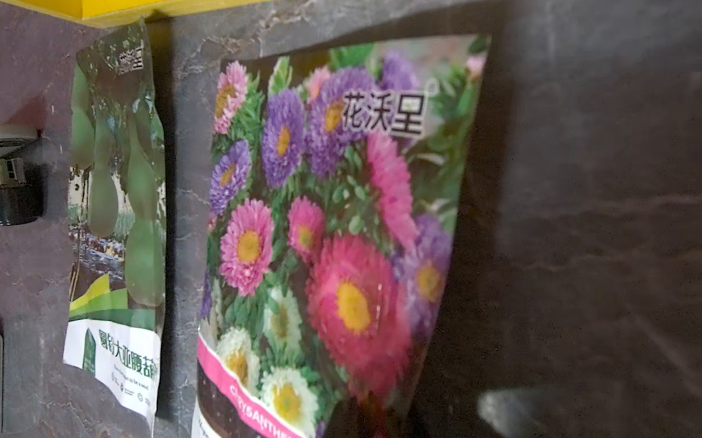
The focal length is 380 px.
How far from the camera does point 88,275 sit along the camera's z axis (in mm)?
229

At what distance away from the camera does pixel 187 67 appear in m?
0.162

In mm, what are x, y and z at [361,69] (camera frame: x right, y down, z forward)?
(3, -36, 98)

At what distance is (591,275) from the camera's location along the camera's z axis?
2.96 inches

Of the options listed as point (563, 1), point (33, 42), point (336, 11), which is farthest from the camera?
point (33, 42)

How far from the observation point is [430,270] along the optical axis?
0.283 ft

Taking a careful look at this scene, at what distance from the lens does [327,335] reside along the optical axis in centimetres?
10.7

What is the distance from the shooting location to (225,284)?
0.141m

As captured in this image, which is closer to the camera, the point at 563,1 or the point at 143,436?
the point at 563,1

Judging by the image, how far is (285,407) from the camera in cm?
11.9

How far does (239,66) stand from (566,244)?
0.117 m

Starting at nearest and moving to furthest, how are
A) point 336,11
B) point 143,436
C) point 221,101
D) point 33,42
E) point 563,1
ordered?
point 563,1 → point 336,11 → point 221,101 → point 143,436 → point 33,42

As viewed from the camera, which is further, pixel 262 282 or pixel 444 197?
pixel 262 282

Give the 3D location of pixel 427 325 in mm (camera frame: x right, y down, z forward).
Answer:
(18, 23, 87)

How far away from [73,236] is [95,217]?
0.102 feet

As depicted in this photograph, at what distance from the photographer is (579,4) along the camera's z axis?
0.073m

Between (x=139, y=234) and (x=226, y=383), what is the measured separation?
9.0 cm

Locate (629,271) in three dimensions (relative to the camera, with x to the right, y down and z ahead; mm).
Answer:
(54, 9, 71)

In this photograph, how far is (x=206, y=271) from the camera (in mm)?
150

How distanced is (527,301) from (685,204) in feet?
0.111

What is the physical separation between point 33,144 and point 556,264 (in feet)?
1.172

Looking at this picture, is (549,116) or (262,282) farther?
(262,282)

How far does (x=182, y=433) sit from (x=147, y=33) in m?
0.165
